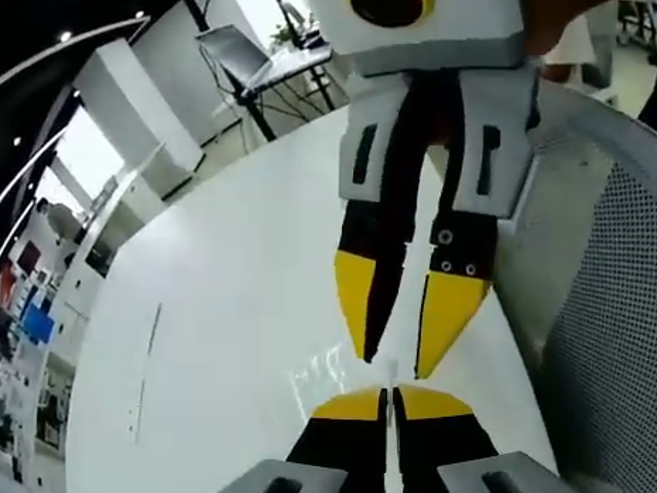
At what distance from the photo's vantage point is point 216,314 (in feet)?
1.422

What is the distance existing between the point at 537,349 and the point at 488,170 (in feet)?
0.677

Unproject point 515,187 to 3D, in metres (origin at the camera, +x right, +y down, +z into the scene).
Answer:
(0.064, -0.021, 0.089)

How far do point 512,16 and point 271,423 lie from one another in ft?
1.174

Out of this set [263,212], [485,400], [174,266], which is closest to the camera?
[485,400]

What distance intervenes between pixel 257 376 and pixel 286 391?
48mm

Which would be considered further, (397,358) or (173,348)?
(173,348)

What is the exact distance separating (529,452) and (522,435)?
16 millimetres

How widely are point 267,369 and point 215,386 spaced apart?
93 mm

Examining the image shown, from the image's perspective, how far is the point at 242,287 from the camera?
441 millimetres

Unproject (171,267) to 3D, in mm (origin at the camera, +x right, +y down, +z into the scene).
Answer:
(-365, 47, 626)

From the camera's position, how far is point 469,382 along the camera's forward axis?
0.209m

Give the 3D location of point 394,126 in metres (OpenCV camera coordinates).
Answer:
(0.026, -0.050, 0.115)

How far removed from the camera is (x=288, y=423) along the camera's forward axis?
0.267 meters

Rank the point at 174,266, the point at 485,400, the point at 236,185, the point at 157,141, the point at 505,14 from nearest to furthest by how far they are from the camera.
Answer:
the point at 505,14
the point at 485,400
the point at 174,266
the point at 236,185
the point at 157,141

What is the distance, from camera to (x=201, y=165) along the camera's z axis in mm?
4157

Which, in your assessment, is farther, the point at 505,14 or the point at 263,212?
the point at 263,212

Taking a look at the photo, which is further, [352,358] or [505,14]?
[352,358]

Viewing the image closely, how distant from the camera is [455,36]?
7.7cm

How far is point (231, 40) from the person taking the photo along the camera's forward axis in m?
0.788

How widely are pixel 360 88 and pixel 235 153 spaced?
384.8 centimetres

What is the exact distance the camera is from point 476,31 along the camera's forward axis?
0.072 metres

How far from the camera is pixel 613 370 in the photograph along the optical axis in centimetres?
13.3
